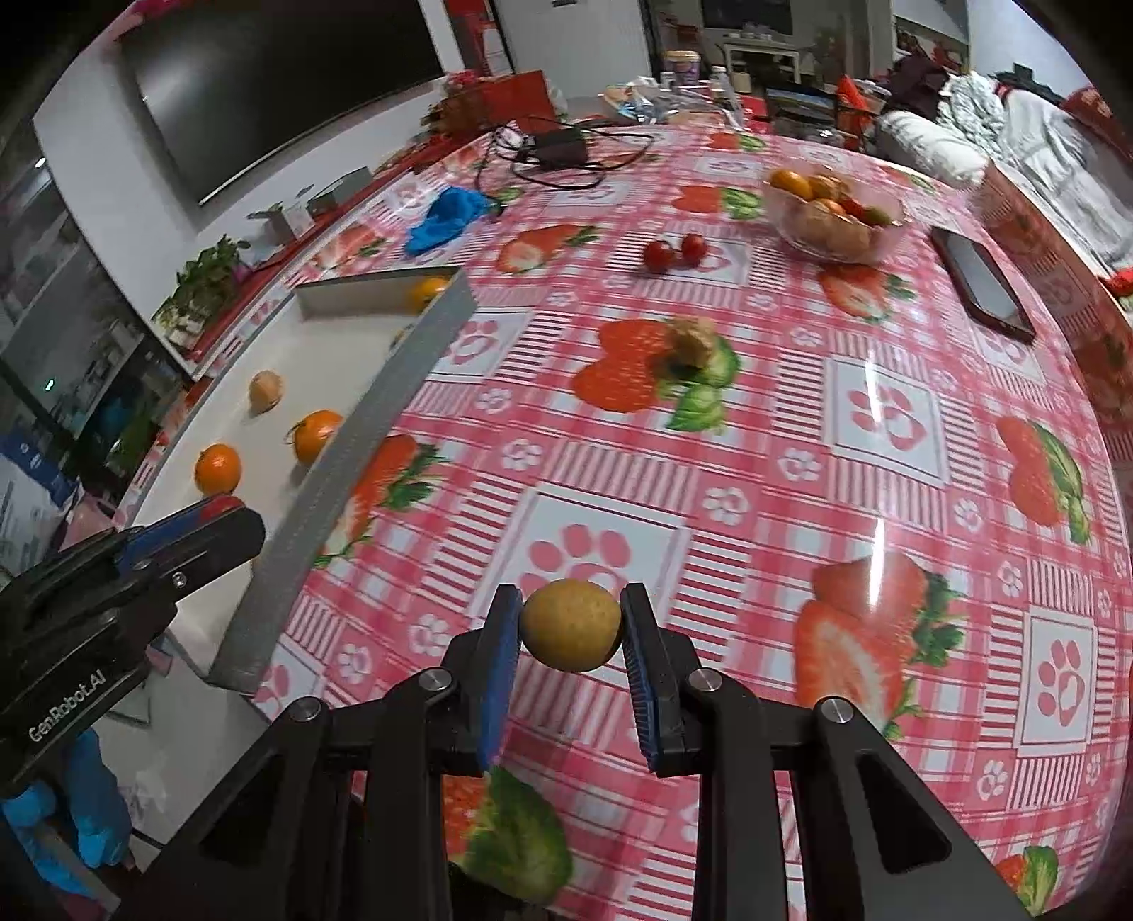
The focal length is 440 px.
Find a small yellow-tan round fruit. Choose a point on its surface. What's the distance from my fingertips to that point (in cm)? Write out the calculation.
Where the fingertips would meet: pixel (574, 605), depth ≈ 12.9 cm
Small yellow-tan round fruit: pixel (568, 621), depth ≈ 10.3 cm
Ahead = object depth − fingertip depth = 10.3 − 12.9 = -2.6 cm
Right of the fingertips ≈ -0.2 cm
Down from the fingertips ≈ -0.3 cm
Straight-line distance = √(ahead² + right² + down²) = √((-2.6)² + (-0.2)² + (-0.3)²) = 2.6 cm
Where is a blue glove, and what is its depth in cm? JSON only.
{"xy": [454, 209], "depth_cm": 36.8}
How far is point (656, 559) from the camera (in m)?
0.167
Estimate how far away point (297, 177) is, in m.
1.348
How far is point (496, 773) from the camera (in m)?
0.132
